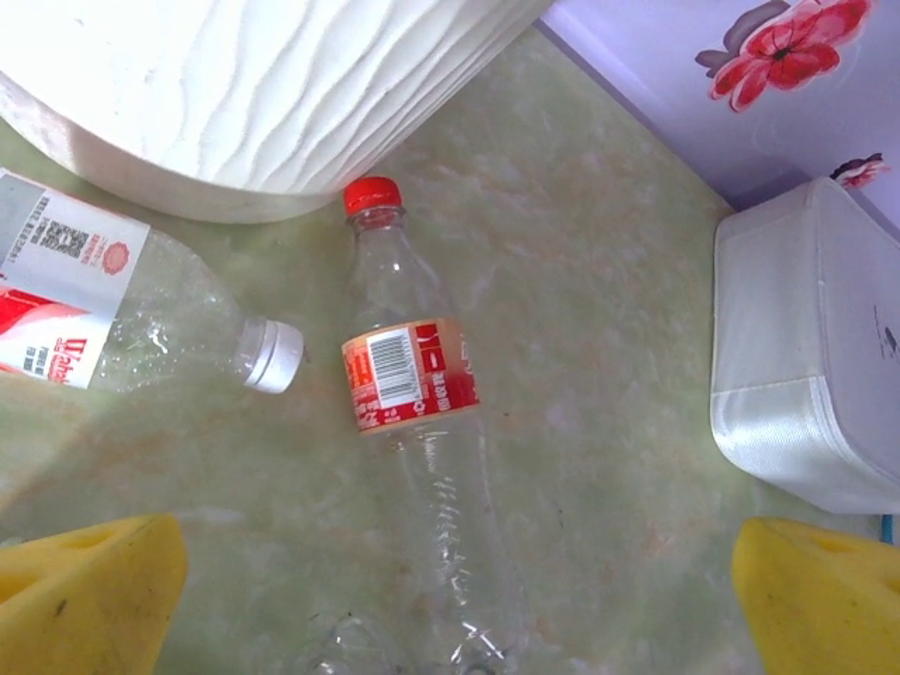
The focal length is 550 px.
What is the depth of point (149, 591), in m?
0.08
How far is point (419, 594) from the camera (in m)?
0.28
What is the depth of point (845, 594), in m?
0.07
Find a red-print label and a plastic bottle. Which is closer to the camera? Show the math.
Red-print label: pixel (411, 369), depth ~ 25.0 cm
Plastic bottle: pixel (110, 308), depth ~ 19.1 cm
Comparison: 19.1 < 25.0
Answer: plastic bottle
